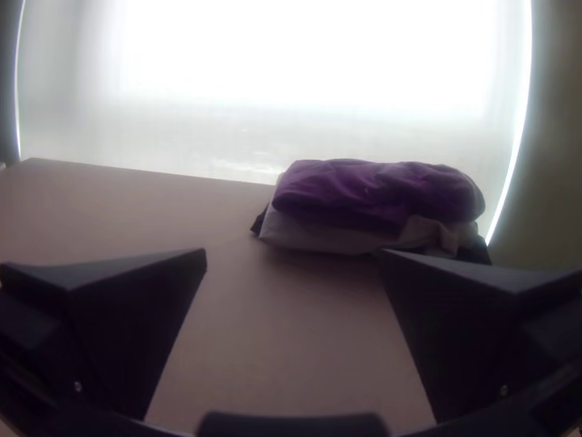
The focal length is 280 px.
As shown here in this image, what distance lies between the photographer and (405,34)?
0.506 meters

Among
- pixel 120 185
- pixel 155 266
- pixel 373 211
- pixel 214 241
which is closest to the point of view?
pixel 155 266

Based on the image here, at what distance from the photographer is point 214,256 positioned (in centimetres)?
33.7

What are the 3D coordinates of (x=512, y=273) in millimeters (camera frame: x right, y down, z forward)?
(55, 16, 53)

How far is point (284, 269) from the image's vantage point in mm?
329

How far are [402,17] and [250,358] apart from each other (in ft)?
2.334

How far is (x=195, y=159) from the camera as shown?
0.691m

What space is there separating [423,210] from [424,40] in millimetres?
479

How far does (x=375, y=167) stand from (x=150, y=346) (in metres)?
0.362

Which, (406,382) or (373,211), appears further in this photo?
(373,211)

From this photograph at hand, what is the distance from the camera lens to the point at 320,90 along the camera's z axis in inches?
23.30

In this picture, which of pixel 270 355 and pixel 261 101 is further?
pixel 261 101

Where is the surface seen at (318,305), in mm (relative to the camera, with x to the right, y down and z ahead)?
(28, 90, 277)

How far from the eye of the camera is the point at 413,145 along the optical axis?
2.040ft

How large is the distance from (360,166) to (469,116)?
44.6cm

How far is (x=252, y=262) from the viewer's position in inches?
13.12

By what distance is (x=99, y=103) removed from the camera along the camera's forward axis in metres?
0.647

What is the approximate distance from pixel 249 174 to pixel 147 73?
1.327 feet

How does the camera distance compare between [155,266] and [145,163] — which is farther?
[145,163]

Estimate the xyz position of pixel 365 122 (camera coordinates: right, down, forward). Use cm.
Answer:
(17.8, -22.4, 61.3)

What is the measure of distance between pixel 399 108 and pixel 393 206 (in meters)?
0.396

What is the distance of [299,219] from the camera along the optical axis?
333mm

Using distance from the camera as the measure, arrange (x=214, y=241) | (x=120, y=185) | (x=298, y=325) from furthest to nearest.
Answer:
(x=120, y=185) → (x=214, y=241) → (x=298, y=325)
